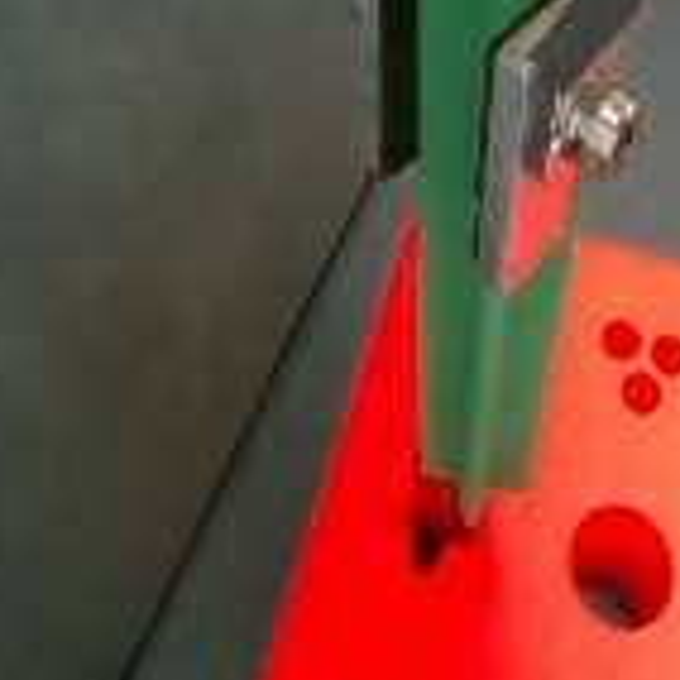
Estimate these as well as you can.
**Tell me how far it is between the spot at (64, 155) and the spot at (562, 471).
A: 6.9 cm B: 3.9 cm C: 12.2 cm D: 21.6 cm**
D: 21.6 cm

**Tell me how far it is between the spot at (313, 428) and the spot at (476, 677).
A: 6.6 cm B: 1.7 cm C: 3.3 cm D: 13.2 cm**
D: 13.2 cm

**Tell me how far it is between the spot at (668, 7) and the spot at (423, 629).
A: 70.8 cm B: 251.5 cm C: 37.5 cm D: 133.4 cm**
C: 37.5 cm

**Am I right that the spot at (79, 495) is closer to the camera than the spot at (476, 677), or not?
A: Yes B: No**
B: No

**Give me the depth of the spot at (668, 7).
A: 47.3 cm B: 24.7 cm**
A: 47.3 cm

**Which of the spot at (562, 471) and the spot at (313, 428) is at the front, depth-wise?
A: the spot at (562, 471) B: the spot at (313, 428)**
A: the spot at (562, 471)

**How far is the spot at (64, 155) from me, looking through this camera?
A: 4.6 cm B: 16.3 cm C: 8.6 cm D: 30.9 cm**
D: 30.9 cm

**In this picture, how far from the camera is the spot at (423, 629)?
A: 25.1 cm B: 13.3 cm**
A: 25.1 cm

